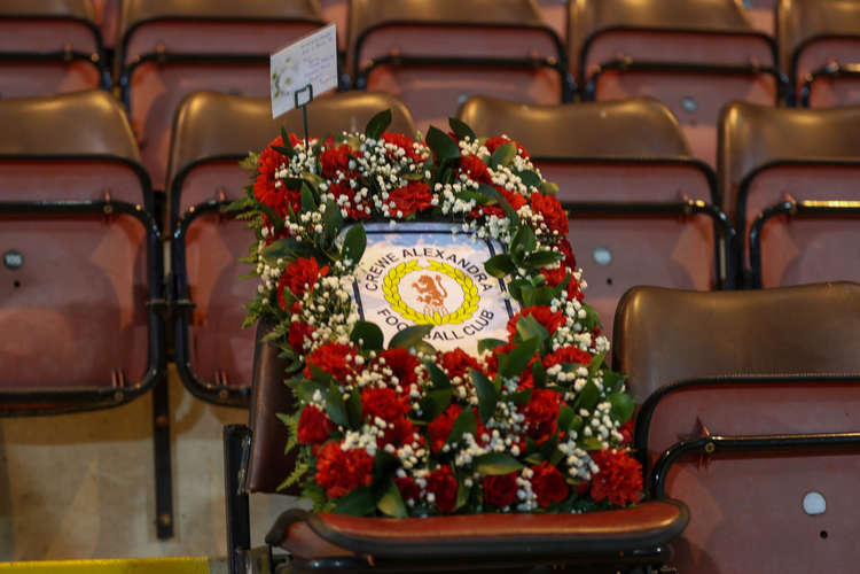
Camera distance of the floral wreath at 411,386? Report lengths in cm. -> around 193.0 centimeters
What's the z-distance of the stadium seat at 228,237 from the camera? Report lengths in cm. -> around 269.6 centimeters
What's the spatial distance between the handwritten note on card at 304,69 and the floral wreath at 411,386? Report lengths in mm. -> around 518 millimeters
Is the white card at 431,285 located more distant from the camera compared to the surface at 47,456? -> no
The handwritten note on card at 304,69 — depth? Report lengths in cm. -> around 223.7 centimeters
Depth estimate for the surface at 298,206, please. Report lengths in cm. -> around 216.3 centimeters
